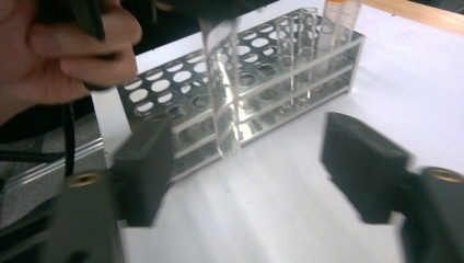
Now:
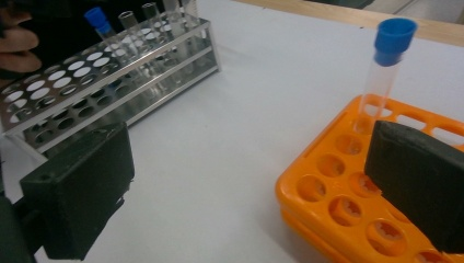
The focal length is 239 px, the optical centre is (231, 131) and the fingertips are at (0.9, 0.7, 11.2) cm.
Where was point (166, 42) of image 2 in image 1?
[314, 56]
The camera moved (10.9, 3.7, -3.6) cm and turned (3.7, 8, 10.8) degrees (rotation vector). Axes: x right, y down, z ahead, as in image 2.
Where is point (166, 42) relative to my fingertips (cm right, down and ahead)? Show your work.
Match in image 1: (314, 56)
Lens distortion: small
With the camera's turn undone = (314, 56) rotated by (-3.7, -8, -10.8) degrees = (264, 64)
Disparity in x = 264 − 166 = 98 px
Pixels from centre = 264 − 231 = 33 px
Depth = (focal length × move right − pixels from centre × move ahead) / disparity = (239 × 10.9 − 33 × (-3.6)) / 98 = (2605.1 − (-118.8)) / 98 = 2723.9 / 98 = 27.8 cm
Right of the camera = (x − centre x) × depth / focal length = (166 − 231) × 27.8 / 239 = -7.6 cm
Down from the camera = (y − centre y) × depth / focal length = (42 − 131) × 27.8 / 239 = -10.4 cm
Offset = (right, down, depth) − fingertips = (-7.6, -10.4, 27.8) − (0.9, 0.7, 11.2) = (-8.5, -11.1, 16.6) cm
If I closed now, would that point be between the fingertips? no
